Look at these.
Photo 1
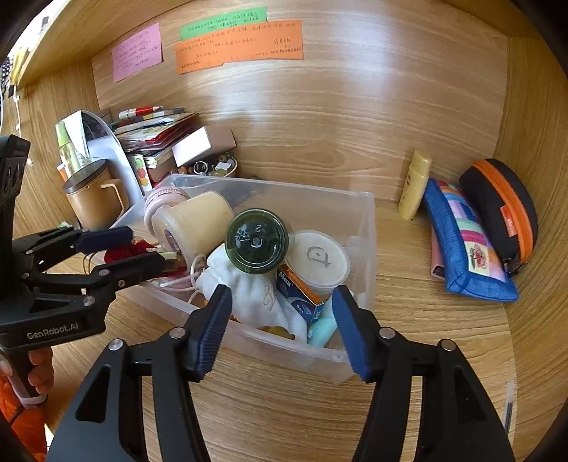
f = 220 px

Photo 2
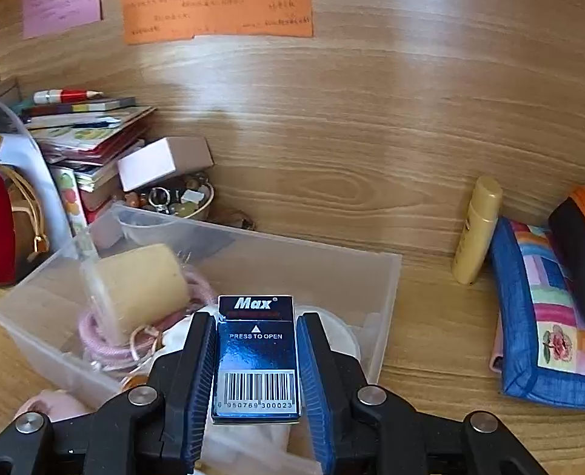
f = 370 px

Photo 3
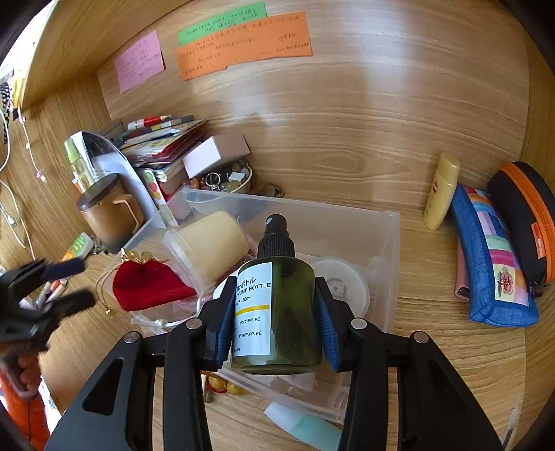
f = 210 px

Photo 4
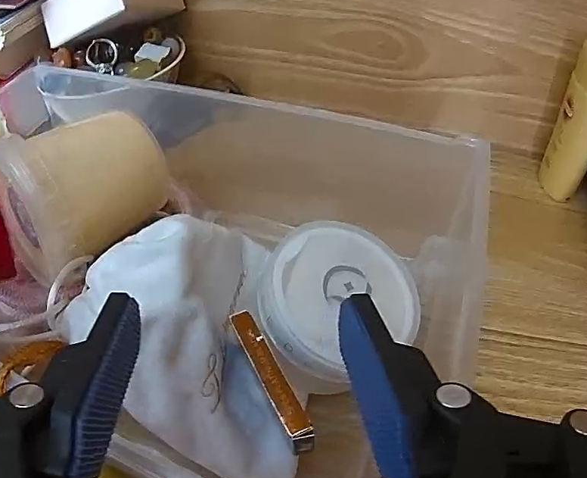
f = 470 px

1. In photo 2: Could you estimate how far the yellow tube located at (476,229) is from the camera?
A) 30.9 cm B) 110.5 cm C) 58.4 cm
A
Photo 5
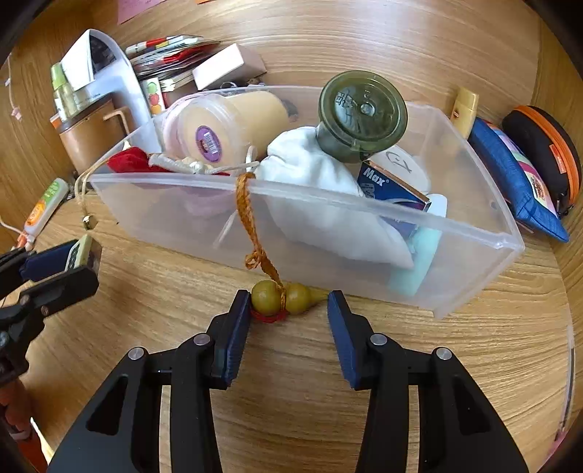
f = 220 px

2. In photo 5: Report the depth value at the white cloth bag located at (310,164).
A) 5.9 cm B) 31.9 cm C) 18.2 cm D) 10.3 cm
D
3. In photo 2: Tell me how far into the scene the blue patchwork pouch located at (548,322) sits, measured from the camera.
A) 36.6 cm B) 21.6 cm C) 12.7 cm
B
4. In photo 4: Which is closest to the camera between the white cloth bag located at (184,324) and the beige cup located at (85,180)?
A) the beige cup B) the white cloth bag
B
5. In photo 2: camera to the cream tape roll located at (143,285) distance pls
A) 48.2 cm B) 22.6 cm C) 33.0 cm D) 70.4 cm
B
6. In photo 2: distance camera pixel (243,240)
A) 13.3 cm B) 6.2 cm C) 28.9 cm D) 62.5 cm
C
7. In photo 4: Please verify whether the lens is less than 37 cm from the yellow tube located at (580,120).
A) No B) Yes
B
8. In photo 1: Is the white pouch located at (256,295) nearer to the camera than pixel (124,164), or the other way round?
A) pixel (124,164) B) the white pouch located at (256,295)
B
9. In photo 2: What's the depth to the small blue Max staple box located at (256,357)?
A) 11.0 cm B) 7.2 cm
A
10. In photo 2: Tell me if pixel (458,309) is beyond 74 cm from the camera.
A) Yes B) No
B
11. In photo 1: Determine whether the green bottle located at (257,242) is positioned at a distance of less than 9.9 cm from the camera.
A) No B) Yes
A
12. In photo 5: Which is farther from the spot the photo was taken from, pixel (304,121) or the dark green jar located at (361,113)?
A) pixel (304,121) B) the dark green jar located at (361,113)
A
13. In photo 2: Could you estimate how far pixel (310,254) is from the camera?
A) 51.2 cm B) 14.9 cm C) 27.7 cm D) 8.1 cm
C
